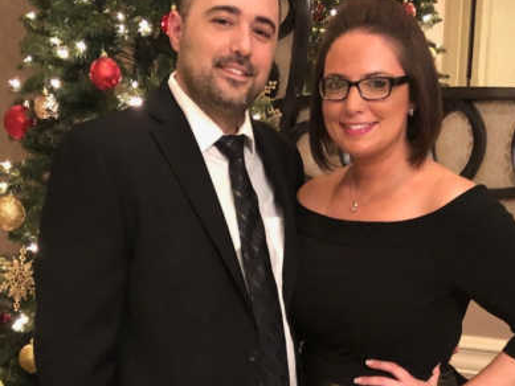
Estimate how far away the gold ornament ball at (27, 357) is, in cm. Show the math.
Edges: (28, 343), (31, 374)
Physical span ≈ 10.6 cm
Apparent span = √((31 - 28)² + (374 - 343)²) = 31 px
Focal length ≈ 550 px
Depth = focal length × physical span / apparent span = 550 × 10.6 / 31 = 188.1 cm
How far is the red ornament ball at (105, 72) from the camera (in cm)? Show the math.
Edges: (105, 55), (105, 90)
Physical span ≈ 10.8 cm
Apparent span = 90 - 55 = 35 px
Depth = focal length × physical span / apparent span = 550 × 10.8 / 35 = 169.7 cm
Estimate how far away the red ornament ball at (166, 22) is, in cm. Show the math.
Edges: (168, 12), (165, 34)
Physical span ≈ 7.3 cm
Apparent span = √((168 - 165)² + (34 - 12)²) = 22 px
Depth = focal length × physical span / apparent span = 550 × 7.3 / 22 = 182.5 cm
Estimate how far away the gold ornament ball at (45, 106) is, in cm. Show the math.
Edges: (45, 94), (45, 119)
Physical span ≈ 8.4 cm
Apparent span = 119 - 94 = 25 px
Depth = focal length × physical span / apparent span = 550 × 8.4 / 25 = 184.8 cm
